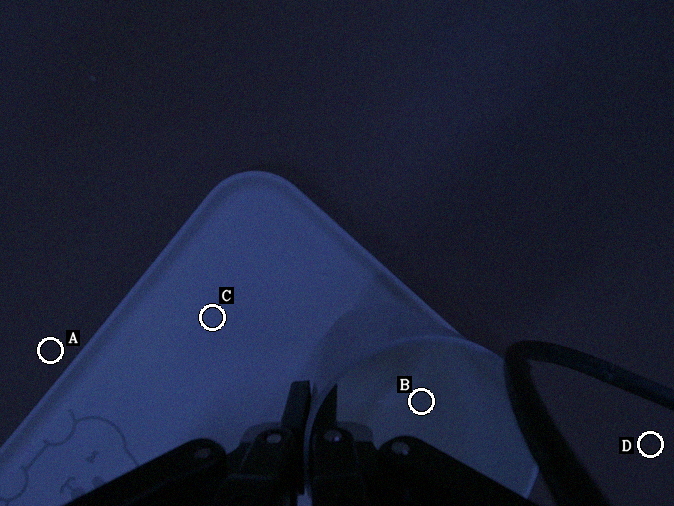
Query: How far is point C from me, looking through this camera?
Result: Depth: 23.9 cm.
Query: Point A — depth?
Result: Depth: 25.4 cm.
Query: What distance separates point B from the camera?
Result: I'd estimate 19.7 cm.
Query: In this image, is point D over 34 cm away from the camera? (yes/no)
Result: no
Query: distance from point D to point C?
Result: approx 25.8 cm
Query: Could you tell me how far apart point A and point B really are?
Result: Around 22.9 cm, point to point.
